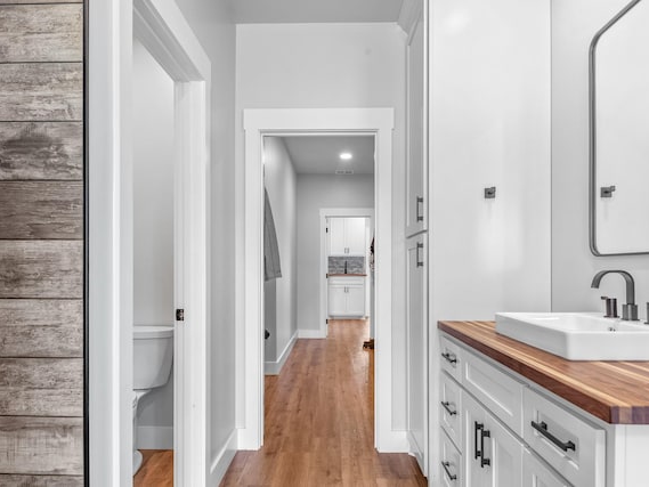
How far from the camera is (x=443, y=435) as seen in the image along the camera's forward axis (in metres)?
2.13

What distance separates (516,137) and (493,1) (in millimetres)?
595

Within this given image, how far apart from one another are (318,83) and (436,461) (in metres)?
2.14

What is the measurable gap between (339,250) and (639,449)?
30.8ft

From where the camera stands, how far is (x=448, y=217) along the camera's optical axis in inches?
86.1

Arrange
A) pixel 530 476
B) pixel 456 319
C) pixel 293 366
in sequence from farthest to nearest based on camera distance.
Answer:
1. pixel 293 366
2. pixel 456 319
3. pixel 530 476

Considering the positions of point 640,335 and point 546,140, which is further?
point 546,140

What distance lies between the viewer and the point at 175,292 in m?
2.23

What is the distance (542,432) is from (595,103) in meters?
1.28

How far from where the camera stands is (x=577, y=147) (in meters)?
2.01

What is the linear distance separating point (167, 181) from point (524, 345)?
7.25ft

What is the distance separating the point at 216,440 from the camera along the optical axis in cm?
249

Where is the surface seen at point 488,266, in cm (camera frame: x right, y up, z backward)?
(70, -10, -219)

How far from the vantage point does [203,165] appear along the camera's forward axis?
2.24 metres

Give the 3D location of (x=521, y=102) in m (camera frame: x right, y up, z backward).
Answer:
(0.85, 0.61, -2.21)

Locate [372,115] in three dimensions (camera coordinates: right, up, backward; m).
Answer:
(0.28, 0.75, -2.99)

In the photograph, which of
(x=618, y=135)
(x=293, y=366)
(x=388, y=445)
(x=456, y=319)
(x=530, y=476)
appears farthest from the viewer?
(x=293, y=366)

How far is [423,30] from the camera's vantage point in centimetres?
235

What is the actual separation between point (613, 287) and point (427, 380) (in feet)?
2.75

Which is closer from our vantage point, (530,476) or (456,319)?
(530,476)

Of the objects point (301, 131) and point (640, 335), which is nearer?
point (640, 335)

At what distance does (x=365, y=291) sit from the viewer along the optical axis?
31.1ft

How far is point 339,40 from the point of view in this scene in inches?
120
